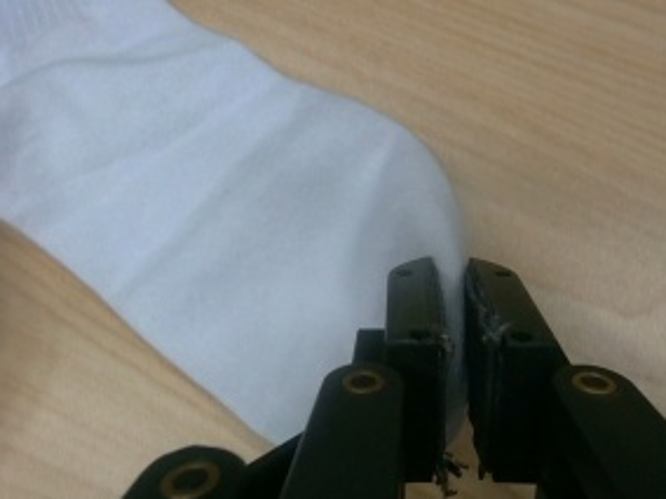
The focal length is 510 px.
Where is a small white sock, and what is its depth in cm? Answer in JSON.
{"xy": [221, 190], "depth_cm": 13.4}
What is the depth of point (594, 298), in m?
0.13
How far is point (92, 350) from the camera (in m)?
0.13
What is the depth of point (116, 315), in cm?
13.7
